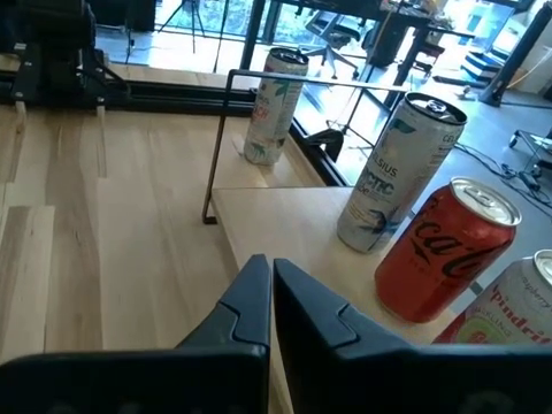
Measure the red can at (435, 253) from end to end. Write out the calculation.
True size ≈ 12.8 cm
Endpoints: (385, 305), (497, 192)
Apparent size = sqrt((497 - 385)^2 + (305 - 192)^2) = 159 px
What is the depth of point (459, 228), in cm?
26.7
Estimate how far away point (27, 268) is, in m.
0.34
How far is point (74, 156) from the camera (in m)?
0.48
